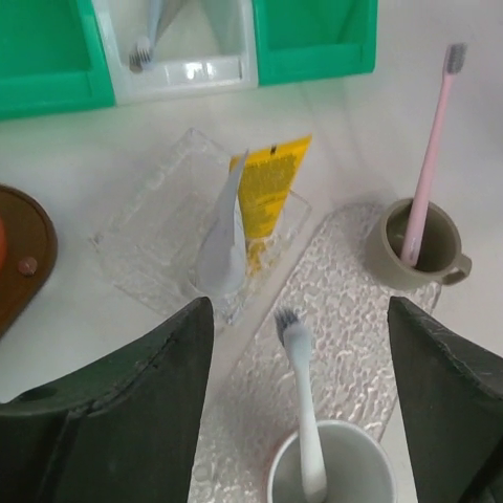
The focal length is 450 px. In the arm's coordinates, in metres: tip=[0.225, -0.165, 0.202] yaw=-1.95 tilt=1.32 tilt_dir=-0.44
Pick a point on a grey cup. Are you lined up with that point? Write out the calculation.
Grey cup: pixel (443, 264)
Where the gripper would land if lowered straight down: (240, 388)
Gap right in the picture: about 0.145 m
Gap up in the picture: about 0.089 m
Picture right, in the arm's axes = (cos(yaw), sin(yaw)) = (cos(-1.95), sin(-1.95)) = (-0.370, -0.929)
Picture up, in the arm's axes = (-sin(yaw), cos(yaw)) = (0.929, -0.370)
Move = gap right * picture right + gap up * picture up = 0.145 * (-0.370, -0.929) + 0.089 * (0.929, -0.370) = (0.029, -0.168) m
Target = tip + move = (0.225, -0.165) + (0.029, -0.168) = (0.254, -0.333) m
Distance to move = sqrt(0.029^2 + (-0.168)^2) = 0.170 m
Lined up (within 0.02 m)? 0.170 >= 0.02, so no
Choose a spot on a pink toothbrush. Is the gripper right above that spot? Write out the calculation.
Pink toothbrush: pixel (410, 252)
Where the gripper would land if lowered straight down: (240, 388)
Gap right in the picture: about 0.124 m
Gap up in the picture: about 0.102 m
Picture right, in the arm's axes = (cos(yaw), sin(yaw)) = (cos(-1.95), sin(-1.95)) = (-0.370, -0.929)
Picture up, in the arm's axes = (-sin(yaw), cos(yaw)) = (0.929, -0.370)
Move = gap right * picture right + gap up * picture up = 0.124 * (-0.370, -0.929) + 0.102 * (0.929, -0.370) = (0.049, -0.153) m
Target = tip + move = (0.225, -0.165) + (0.049, -0.153) = (0.274, -0.318) m
Distance to move = sqrt(0.049^2 + (-0.153)^2) = 0.161 m
Lined up (within 0.02 m)? 0.161 >= 0.02, so no
